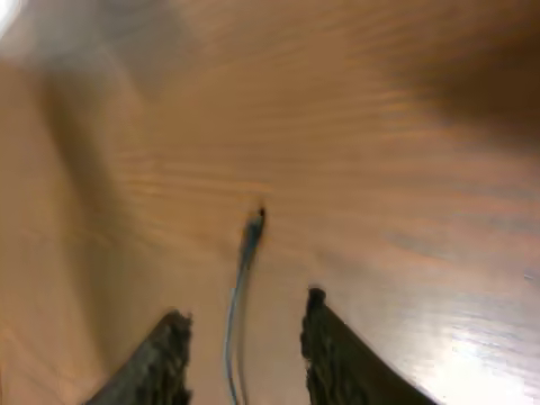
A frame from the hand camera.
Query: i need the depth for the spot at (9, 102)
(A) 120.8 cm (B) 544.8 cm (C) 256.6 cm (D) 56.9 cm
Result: D
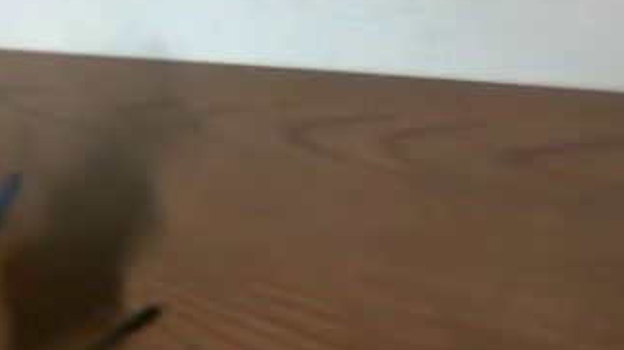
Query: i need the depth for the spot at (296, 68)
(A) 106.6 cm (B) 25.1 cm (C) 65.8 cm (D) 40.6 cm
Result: C
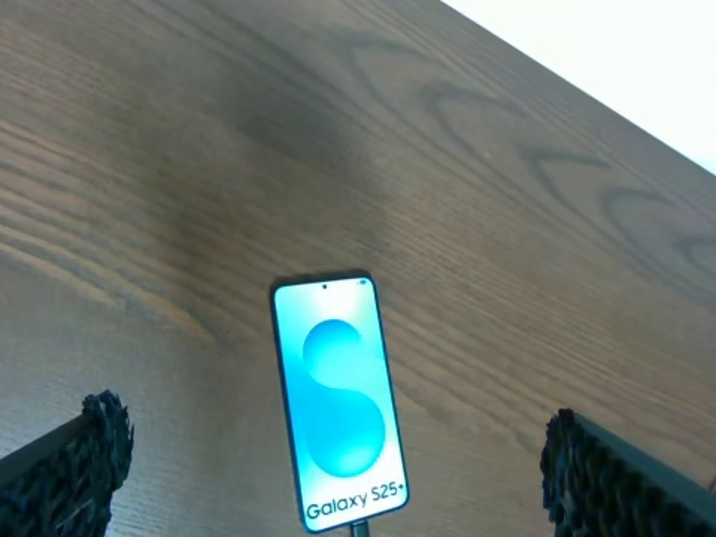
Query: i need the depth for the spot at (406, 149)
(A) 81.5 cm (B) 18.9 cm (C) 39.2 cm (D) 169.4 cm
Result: C
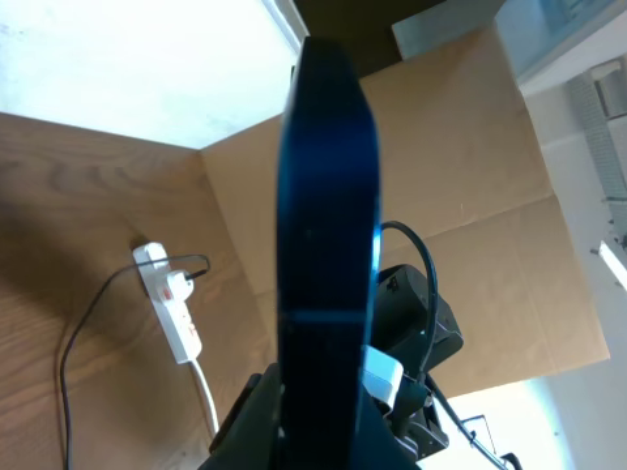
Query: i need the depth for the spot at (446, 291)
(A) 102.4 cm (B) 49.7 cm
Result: A
